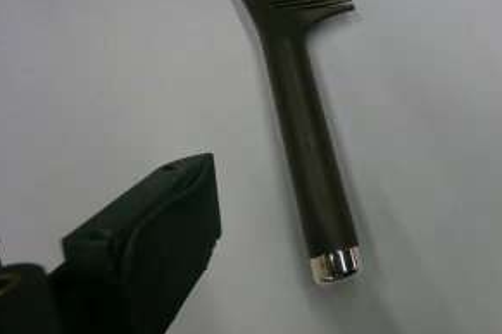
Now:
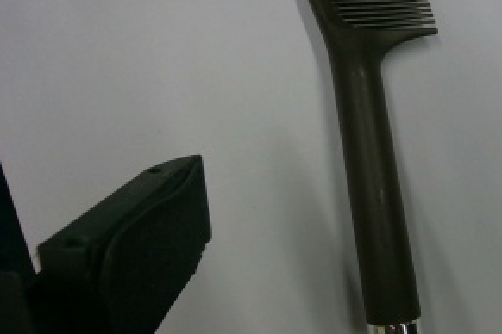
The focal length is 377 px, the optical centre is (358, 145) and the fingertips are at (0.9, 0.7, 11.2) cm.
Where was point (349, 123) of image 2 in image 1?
[279, 88]
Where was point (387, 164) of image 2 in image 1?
[314, 117]
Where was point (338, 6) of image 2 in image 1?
out of view
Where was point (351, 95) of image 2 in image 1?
[279, 64]
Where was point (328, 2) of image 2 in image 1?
out of view
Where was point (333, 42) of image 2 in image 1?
[262, 24]
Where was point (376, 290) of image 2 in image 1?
[315, 228]
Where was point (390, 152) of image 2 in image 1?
[317, 108]
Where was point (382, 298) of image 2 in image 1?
[320, 235]
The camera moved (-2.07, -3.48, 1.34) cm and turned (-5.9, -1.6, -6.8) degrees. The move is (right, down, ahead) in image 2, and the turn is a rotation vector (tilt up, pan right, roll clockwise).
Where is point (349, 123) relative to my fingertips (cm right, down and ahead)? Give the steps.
In image 1: (279, 88)
Lens distortion: small
Corrected for the turn = (279, 88) rotated by (5.9, 1.6, 6.8) degrees = (298, 39)
Shift in y = 39 − 123 = -84 px
Pixels from centre = 39 − 145 = -106 px
Depth = (focal length × move down − pixels from centre × move ahead) ÷ shift = (377 × (-3.48) − (-106) × 1.34) ÷ (-84) = (-1311.96 − (-142.04)) ÷ (-84) = -1169.92 ÷ (-84) = 13.9 cm
Right of the camera = (x − centre x) × depth ÷ focal length = (349 − 358) × 13.9 ÷ 377 = -0.3 cm
Down from the camera = (y − centre y) × depth ÷ focal length = (123 − 145) × 13.9 ÷ 377 = -0.8 cm
Offset = (right, down, depth) − fingertips = (-0.3, -0.8, 13.9) − (0.9, 0.7, 11.2) = (-1.2, -1.5, 2.7) cm
Is that point where the fingertips would close? no
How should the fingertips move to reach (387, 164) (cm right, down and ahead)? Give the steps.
In image 1: (314, 117)
Lens distortion: small
Corrected for the turn = (314, 117) rotated by (5.9, 1.6, 6.8) degrees = (330, 73)
Shift in y = 73 − 164 = -91 px
Pixels from centre = 73 − 145 = -72 px
Depth = (focal length × move down − pixels from centre × move ahead) ÷ shift = (377 × (-3.48) − (-72) × 1.34) ÷ (-91) = (-1311.96 − (-96.48)) ÷ (-91) = -1215.48 ÷ (-91) = 13.4 cm
Right of the camera = (x − centre x) × depth ÷ focal length = (387 − 358) × 13.4 ÷ 377 = 1.0 cm
Down from the camera = (y − centre y) × depth ÷ focal length = (164 − 145) × 13.4 ÷ 377 = 0.7 cm
Offset = (right, down, depth) − fingertips = (1.0, 0.7, 13.4) − (0.9, 0.7, 11.2) = (0.1, 0.0, 2.2) cm
Is that point where the fingertips would close? no
